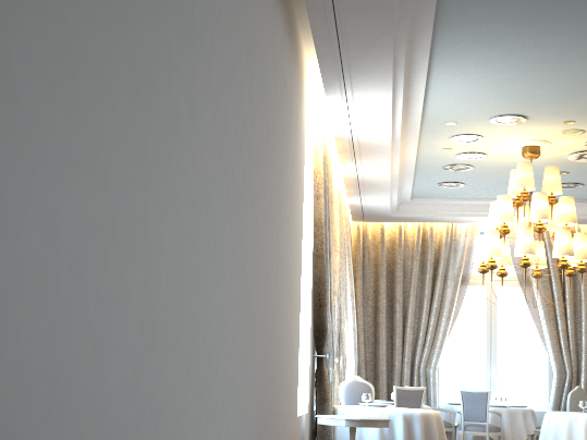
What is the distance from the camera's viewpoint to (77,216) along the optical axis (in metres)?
2.77

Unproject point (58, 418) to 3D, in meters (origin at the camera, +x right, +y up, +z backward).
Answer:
(-0.65, -0.55, -2.61)

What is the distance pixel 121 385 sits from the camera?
3249 mm

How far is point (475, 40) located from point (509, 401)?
53.4ft

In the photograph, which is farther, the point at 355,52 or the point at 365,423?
the point at 365,423

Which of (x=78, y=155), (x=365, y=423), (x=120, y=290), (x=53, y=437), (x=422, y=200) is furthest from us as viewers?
(x=422, y=200)

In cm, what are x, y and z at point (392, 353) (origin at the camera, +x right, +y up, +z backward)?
(179, -243, -1771)

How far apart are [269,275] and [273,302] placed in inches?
15.3

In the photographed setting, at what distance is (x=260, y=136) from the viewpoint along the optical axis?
6760 mm

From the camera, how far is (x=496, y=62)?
9793 millimetres

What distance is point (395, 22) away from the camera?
26.7ft

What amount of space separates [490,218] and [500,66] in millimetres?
3487

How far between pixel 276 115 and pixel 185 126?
11.3 feet

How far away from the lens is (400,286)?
696 inches

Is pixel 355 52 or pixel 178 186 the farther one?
pixel 355 52

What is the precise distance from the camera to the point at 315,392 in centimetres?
1196

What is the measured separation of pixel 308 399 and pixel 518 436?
5.65 metres

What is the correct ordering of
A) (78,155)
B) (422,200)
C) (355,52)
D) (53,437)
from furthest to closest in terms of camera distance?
(422,200) > (355,52) > (78,155) > (53,437)

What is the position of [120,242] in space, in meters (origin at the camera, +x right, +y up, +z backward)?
(-0.58, -0.08, -3.22)

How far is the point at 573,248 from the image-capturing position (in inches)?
480

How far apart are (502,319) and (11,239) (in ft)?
74.9

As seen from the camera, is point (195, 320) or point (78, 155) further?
point (195, 320)

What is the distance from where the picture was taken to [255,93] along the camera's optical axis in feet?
21.2
